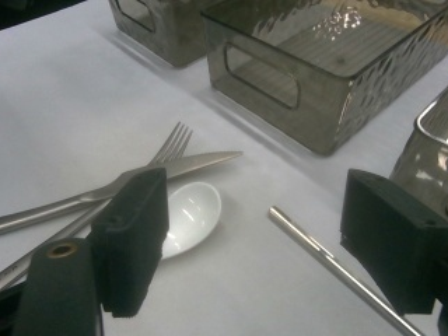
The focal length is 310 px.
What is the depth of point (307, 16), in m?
0.372
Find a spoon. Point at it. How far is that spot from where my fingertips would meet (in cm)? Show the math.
Where the fingertips would meet: pixel (251, 185), depth ≈ 11.2 cm
Spoon: pixel (193, 202), depth ≈ 21.1 cm
Forward = object depth − fingertip depth = 21.1 − 11.2 = 9.9 cm
Right of the fingertips ≈ -3.2 cm
Down from the fingertips ≈ 1.7 cm
Total distance = √(forward² + right² + down²) = √(9.9² + (-3.2)² + 1.7²) = 10.5 cm
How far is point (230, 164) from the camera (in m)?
0.253
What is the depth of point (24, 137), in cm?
28.9
